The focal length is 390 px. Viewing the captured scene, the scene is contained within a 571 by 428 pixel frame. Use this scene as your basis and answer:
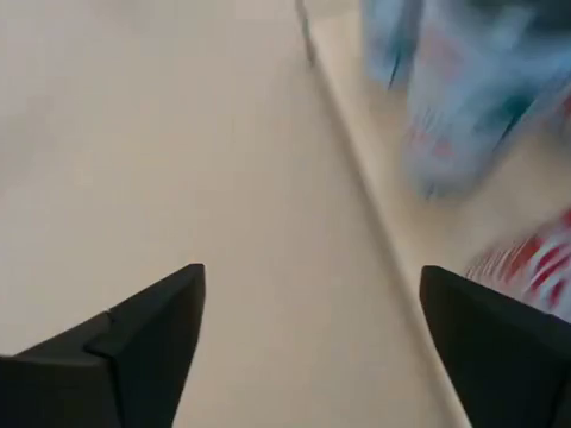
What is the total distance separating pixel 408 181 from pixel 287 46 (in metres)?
0.183

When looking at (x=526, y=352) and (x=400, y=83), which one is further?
(x=400, y=83)

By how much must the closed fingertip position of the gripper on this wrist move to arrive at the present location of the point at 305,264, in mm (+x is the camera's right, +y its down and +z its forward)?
(7, 21, 193)

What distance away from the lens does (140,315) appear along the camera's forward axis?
0.235 ft

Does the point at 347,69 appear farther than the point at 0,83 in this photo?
No

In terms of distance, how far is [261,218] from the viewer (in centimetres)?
31.8

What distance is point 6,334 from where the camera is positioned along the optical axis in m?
0.339

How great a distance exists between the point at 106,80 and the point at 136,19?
7.2 centimetres

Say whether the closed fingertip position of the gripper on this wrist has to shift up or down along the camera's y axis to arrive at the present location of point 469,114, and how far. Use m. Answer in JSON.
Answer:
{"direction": "up", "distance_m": 0.053}

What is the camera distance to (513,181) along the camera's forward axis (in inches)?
9.43

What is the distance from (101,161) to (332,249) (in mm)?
232

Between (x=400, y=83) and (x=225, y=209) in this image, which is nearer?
(x=400, y=83)

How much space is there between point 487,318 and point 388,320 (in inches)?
8.43

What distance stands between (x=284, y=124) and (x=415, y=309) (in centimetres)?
18.2

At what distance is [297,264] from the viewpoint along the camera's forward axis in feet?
0.997

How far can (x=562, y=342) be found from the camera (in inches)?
2.52

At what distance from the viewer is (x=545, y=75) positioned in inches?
4.17

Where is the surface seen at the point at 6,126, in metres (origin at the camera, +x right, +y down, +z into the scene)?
(-0.292, -0.092, 0.393)

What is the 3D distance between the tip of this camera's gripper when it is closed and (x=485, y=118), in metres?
0.083

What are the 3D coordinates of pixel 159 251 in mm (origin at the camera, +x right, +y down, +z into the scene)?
(-108, 32, 328)

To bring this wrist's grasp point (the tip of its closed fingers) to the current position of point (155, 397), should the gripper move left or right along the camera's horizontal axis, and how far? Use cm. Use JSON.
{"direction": "left", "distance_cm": 3.4}

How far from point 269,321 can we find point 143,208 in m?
0.151

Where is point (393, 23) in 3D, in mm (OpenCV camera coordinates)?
(56, -100, 203)

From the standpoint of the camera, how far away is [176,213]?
334 millimetres

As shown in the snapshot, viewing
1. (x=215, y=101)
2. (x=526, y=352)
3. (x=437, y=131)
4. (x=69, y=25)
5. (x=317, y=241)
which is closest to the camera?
(x=526, y=352)

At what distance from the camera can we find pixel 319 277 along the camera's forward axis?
0.979 ft

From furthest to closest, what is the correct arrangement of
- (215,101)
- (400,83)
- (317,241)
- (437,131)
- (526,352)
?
(215,101), (317,241), (400,83), (437,131), (526,352)
